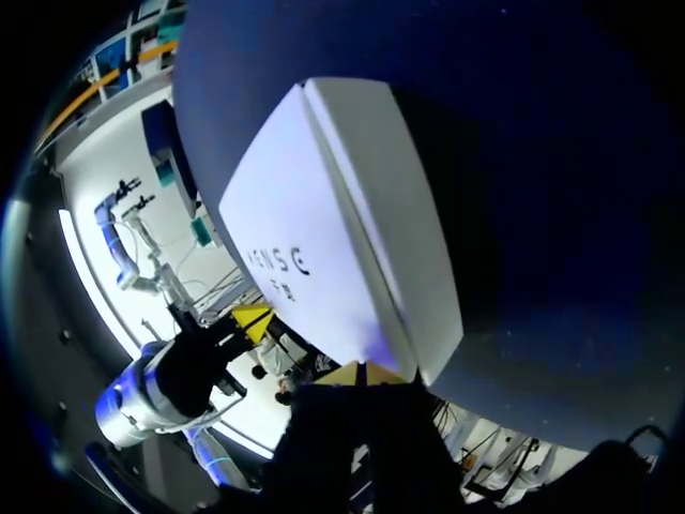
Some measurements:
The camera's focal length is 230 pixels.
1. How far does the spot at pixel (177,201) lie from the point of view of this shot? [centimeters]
~202.6cm
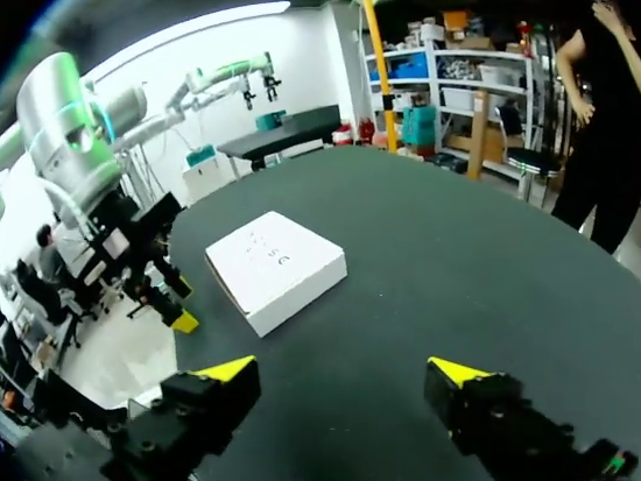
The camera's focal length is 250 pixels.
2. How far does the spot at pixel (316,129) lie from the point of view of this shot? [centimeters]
~145.4cm
